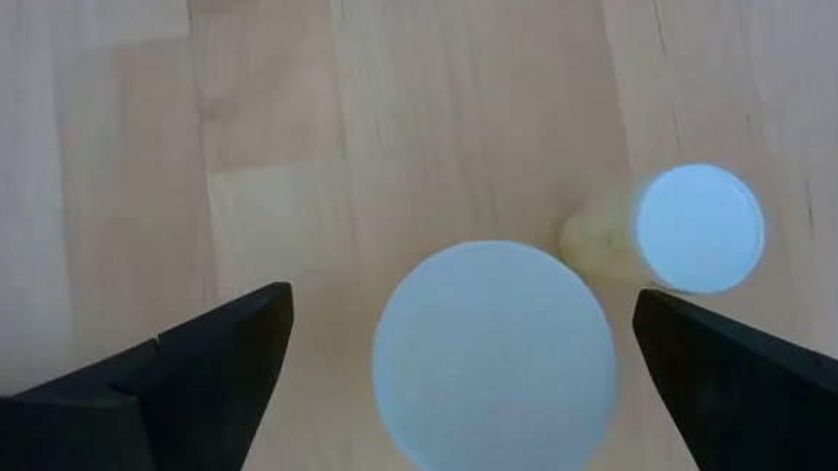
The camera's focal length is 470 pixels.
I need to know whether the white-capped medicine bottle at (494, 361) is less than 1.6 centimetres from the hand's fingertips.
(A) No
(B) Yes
(A)
